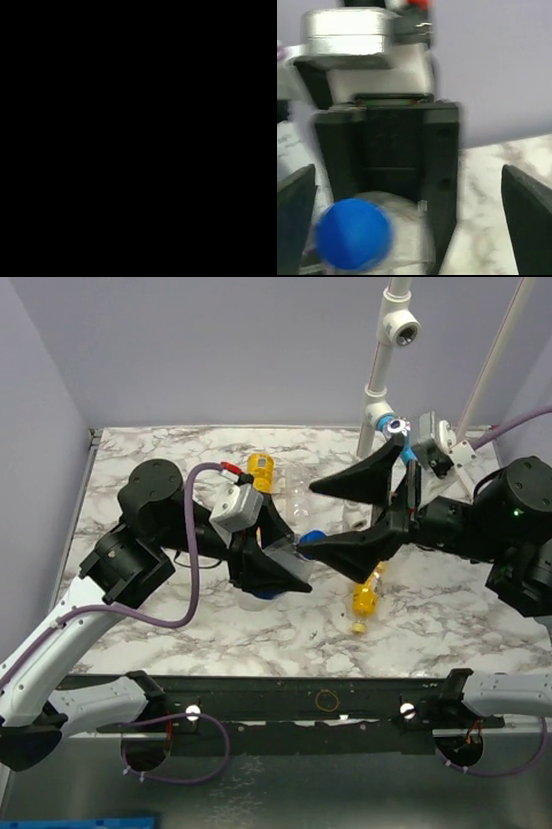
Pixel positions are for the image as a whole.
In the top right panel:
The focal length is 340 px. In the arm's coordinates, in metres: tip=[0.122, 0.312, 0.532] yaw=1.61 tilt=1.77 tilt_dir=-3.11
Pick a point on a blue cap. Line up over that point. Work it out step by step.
Blue cap: at (353, 234)
Where the gripper would land: (418, 242)
Error right in the image: about -0.024 m
Error up in the image: about -0.024 m (as if seen from straight overhead; perspective puts the point's pixel above the landing spot)
Image right, in the arm's axes = (cos(yaw), sin(yaw)) = (cos(1.61), sin(1.61)) = (-0.039, 0.999)
Image up, in the arm's axes = (-sin(yaw), cos(yaw)) = (-0.999, -0.039)
Move = error right * image right + error up * image up = -0.024 * (-0.039, 0.999) + (-0.024) * (-0.999, -0.039) = (0.025, -0.023) m
Target = tip + move = (0.122, 0.312) + (0.025, -0.023) = (0.147, 0.289) m
Distance to move = sqrt(0.025^2 + (-0.023)^2) = 0.034 m
Lined up already (within 0.02 m)? 0.034 >= 0.02, so no
